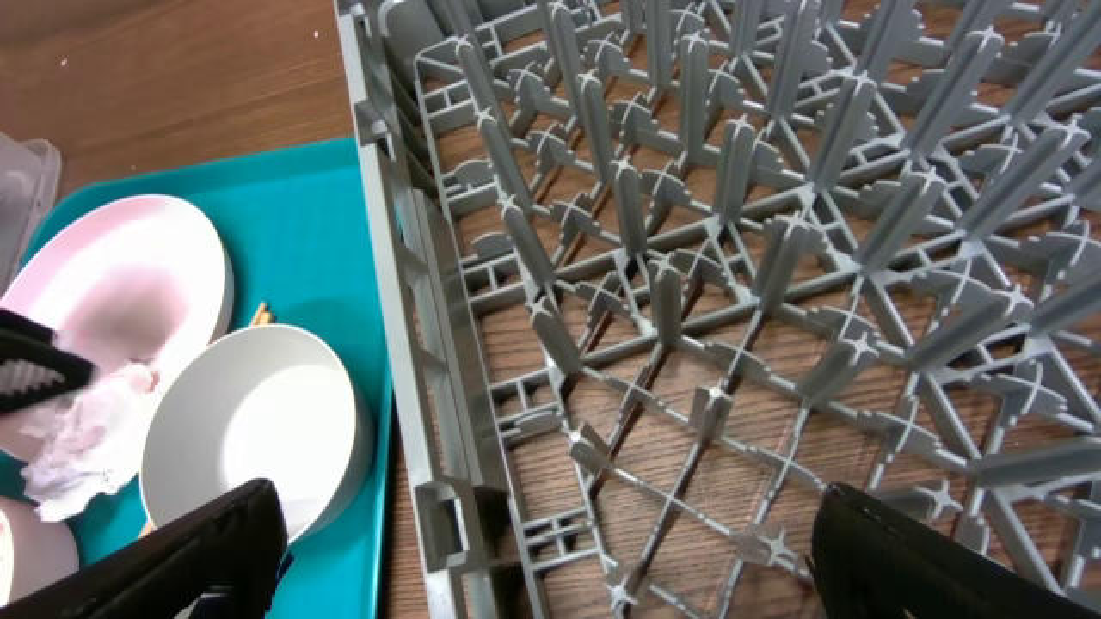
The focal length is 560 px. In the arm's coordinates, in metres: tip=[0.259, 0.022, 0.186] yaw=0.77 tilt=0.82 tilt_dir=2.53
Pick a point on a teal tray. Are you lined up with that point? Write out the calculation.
Teal tray: pixel (281, 196)
Going straight down, the gripper lands at: (621, 519)
Error right in the picture ~ -0.234 m
Error up in the picture ~ 0.214 m
Picture right, in the arm's axes = (cos(yaw), sin(yaw)) = (cos(0.77), sin(0.77)) = (0.718, 0.696)
Picture up, in the arm's axes = (-sin(yaw), cos(yaw)) = (-0.696, 0.718)
Move = error right * picture right + error up * picture up = -0.234 * (0.718, 0.696) + 0.214 * (-0.696, 0.718) = (-0.317, -0.009) m
New position = tip + move = (0.259, 0.022) + (-0.317, -0.009) = (-0.058, 0.013) m
Distance to move = sqrt((-0.317)**2 + (-0.009)**2) = 0.317 m
Lined up (within 0.02 m)? 0.317 >= 0.02, so no
